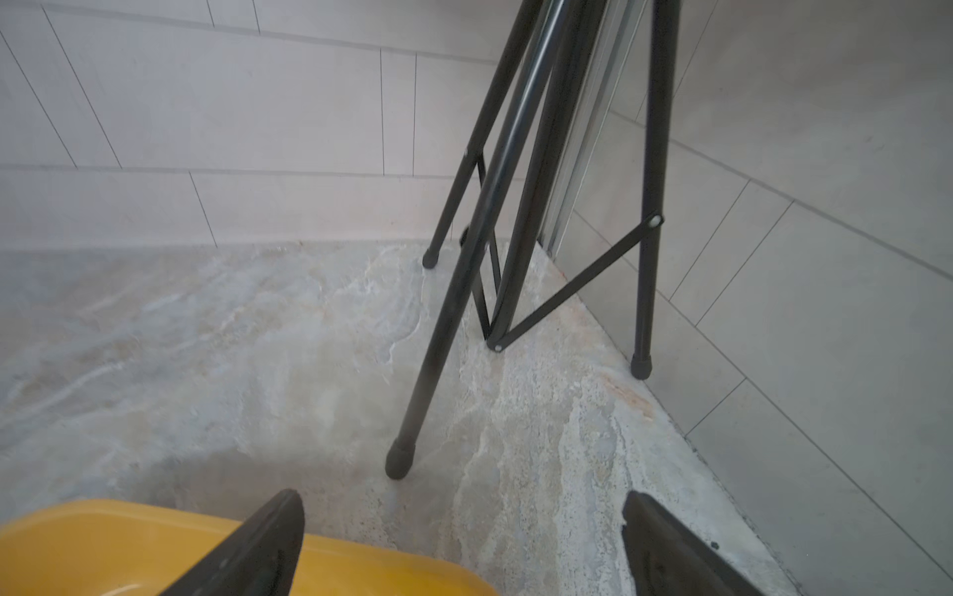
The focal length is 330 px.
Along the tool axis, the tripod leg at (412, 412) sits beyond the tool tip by 10.1cm.
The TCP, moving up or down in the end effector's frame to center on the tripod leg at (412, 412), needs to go 5.8cm down.
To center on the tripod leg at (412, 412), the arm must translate left.
